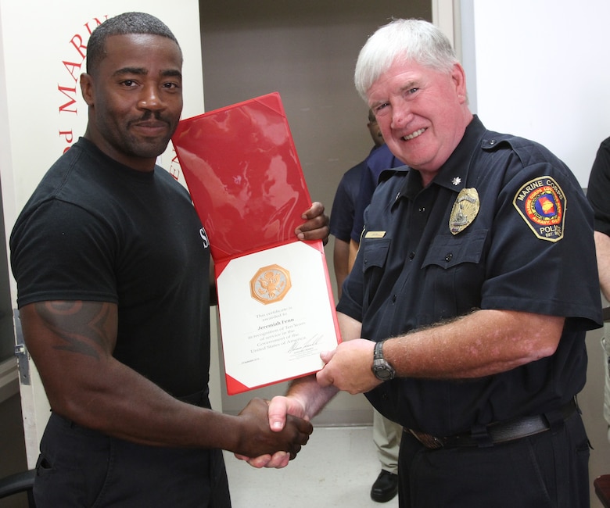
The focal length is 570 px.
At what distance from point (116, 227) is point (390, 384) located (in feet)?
2.14

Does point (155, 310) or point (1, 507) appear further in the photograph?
point (1, 507)

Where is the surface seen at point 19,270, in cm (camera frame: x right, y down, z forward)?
(-52, 3, 104)

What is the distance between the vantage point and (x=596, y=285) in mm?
1045

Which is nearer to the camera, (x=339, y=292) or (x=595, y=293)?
(x=595, y=293)

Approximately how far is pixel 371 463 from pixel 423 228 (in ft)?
6.69

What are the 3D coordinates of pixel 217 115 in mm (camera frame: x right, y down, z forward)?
(-202, -321, 1328)

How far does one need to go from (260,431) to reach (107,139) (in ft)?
2.34

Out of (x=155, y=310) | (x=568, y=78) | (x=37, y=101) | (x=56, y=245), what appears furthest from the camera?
(x=568, y=78)

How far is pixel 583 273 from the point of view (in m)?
1.03

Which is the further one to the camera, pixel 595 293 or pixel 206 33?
pixel 206 33

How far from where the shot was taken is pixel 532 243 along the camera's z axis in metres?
1.02

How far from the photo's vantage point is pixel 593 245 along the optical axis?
1074 millimetres

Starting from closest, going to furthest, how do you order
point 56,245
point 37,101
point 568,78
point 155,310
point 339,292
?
point 56,245
point 155,310
point 37,101
point 568,78
point 339,292

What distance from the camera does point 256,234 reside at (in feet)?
4.65

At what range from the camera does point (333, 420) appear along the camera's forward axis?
11.3 feet

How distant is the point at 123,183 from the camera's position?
1.21 m

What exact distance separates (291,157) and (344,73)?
222 cm

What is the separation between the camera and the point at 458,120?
4.05ft

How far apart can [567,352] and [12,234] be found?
1.11 m

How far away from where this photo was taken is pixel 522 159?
1.09 metres

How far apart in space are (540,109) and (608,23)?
349mm

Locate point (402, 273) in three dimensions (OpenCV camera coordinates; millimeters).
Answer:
(210, 43, 1242)
